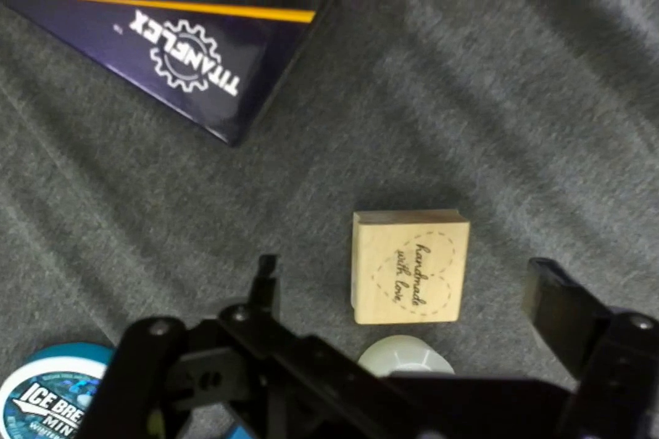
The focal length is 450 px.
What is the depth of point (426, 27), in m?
0.191
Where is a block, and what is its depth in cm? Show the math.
Position in the image: (410, 270)
Edges: (351, 266), (466, 266)
Size in the image = 466 - 351 = 115 px
Real size: about 5.1 cm
Distance = focal length * real size / size in the image = 450 * 5.1 / 115 = 20.0 cm
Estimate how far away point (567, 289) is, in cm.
13.6
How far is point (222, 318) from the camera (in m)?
0.112
